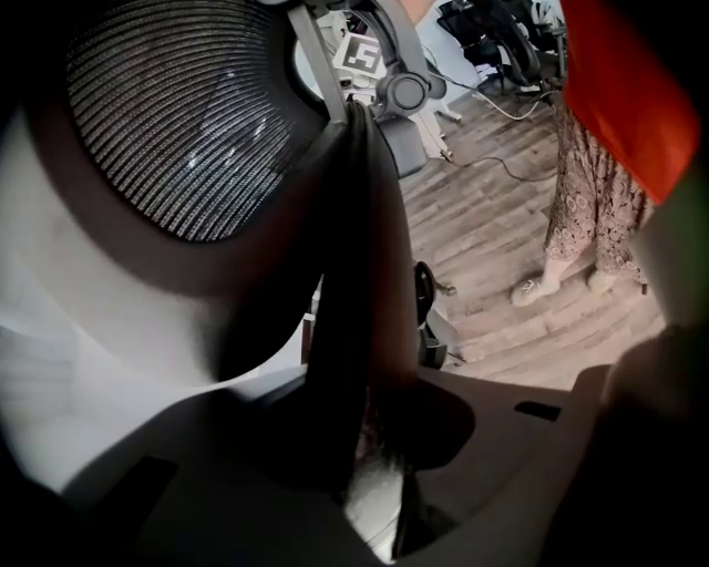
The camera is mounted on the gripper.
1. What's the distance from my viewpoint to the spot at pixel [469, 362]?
The depth is 71.6 cm.
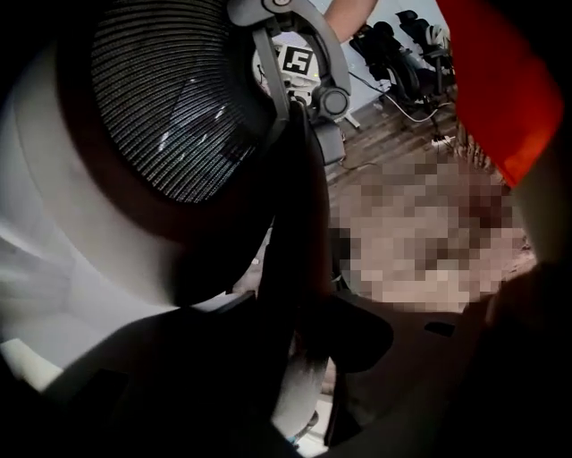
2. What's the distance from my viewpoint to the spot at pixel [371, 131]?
The depth is 123.0 cm.
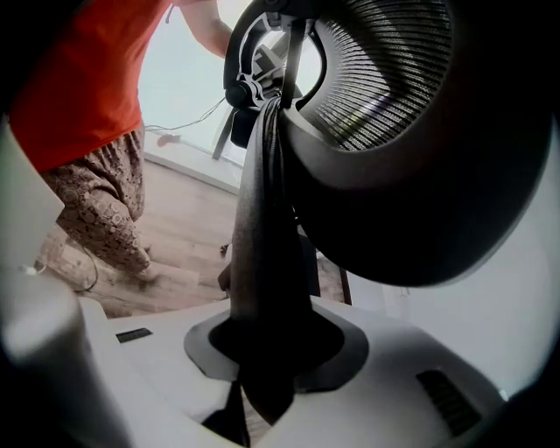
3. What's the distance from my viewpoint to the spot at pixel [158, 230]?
The depth is 72.6 cm.
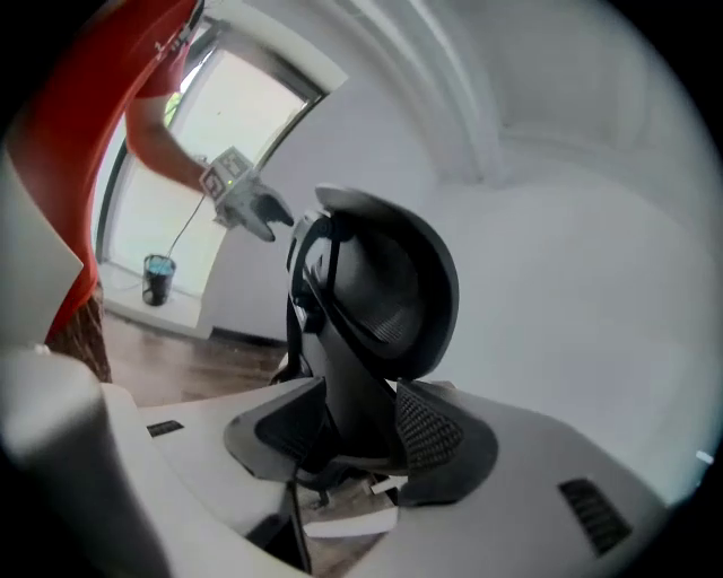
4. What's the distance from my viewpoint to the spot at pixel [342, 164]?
The depth is 89.6 cm.
